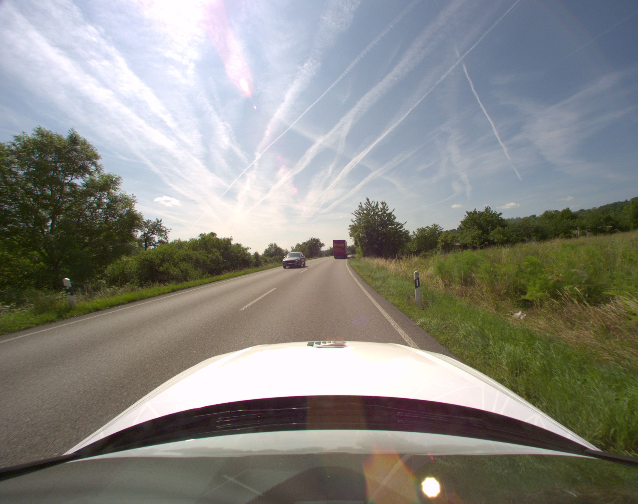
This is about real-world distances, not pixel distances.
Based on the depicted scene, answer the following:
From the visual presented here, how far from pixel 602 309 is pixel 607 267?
1.83m

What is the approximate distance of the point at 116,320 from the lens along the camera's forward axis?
577 cm

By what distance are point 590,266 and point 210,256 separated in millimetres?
25545

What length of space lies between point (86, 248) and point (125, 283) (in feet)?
22.0

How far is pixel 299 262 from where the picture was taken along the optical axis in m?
25.1

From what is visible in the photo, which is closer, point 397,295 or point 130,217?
point 397,295

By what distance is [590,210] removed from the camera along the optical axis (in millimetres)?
61723

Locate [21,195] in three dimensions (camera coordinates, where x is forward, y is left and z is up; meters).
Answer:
(14.16, 17.91, 3.23)

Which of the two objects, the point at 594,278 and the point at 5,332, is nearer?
the point at 5,332

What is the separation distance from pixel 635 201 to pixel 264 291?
98.2 metres

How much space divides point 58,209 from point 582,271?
23607mm

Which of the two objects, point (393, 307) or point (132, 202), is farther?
point (132, 202)

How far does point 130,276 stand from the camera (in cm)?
2191

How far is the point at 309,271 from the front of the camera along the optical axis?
63.3 feet

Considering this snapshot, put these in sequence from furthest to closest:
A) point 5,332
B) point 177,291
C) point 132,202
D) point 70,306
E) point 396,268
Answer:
point 132,202, point 396,268, point 177,291, point 70,306, point 5,332

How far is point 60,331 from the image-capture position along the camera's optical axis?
4995 mm

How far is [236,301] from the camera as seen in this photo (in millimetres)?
7550

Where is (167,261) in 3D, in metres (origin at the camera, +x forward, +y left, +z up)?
(23.90, 15.59, -1.04)

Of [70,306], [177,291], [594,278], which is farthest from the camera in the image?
[177,291]

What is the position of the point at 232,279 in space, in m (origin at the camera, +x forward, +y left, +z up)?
(14.86, 5.64, -1.76)

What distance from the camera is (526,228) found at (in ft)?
164

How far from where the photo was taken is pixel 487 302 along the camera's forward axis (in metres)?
6.75

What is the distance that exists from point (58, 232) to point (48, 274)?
389 centimetres
